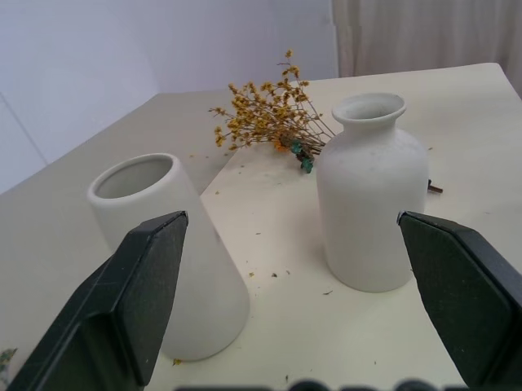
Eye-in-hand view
* **the tall vase near x=372, y=166 maximum length:** 15 centimeters
* **the tall vase near x=372, y=166 camera depth:** 20 centimeters
* **the tall vase near x=372, y=166 grasp width:** 7 centimeters
